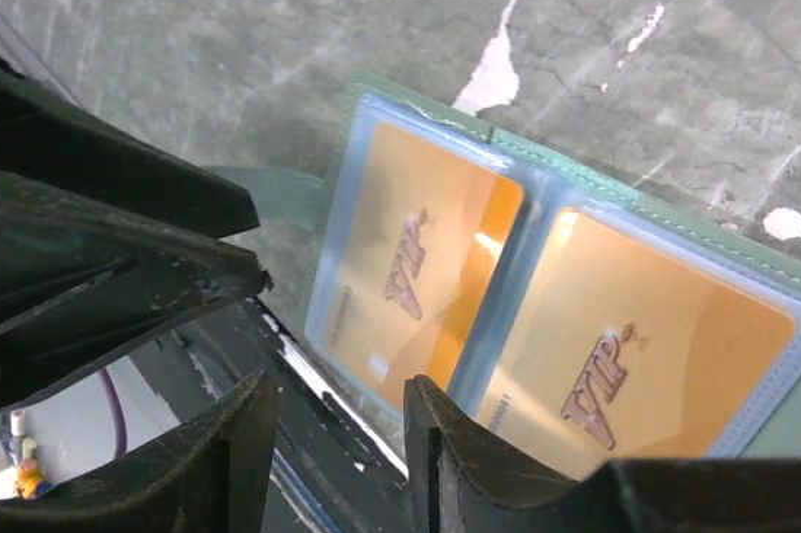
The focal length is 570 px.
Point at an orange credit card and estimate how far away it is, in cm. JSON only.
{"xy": [637, 353], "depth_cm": 13.5}
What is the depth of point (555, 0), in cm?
14.0
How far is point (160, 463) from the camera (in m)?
0.087
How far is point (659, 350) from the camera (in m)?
0.131
